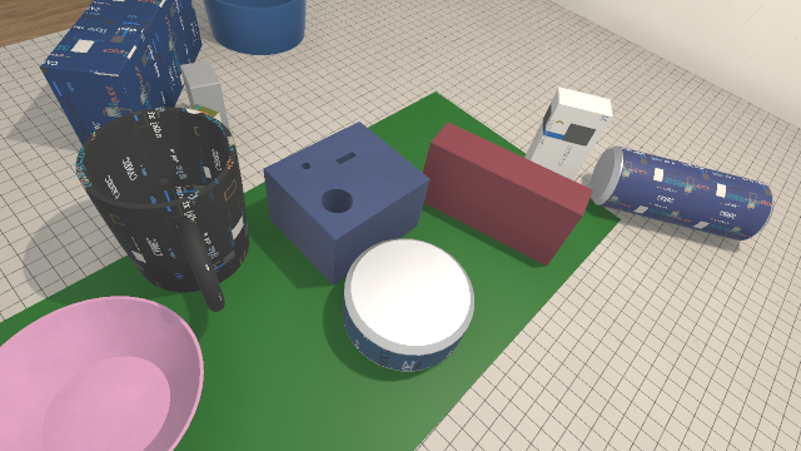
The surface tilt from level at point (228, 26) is 86 degrees.
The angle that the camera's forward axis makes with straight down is 39 degrees.
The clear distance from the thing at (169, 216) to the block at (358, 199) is 1.7 centimetres.
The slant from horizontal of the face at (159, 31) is 90 degrees.
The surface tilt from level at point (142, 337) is 52 degrees.
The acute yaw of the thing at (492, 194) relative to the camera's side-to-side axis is 29 degrees.
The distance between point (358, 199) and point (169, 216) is 11.4 centimetres.
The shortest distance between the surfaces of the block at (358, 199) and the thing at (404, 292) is 0.6 centimetres.
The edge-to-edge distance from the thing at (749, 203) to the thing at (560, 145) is 2.4 centimetres.
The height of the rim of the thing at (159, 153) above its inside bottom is 8.9 centimetres.
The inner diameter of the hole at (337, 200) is 2.1 centimetres.
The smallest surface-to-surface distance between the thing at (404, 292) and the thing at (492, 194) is 5.7 centimetres.
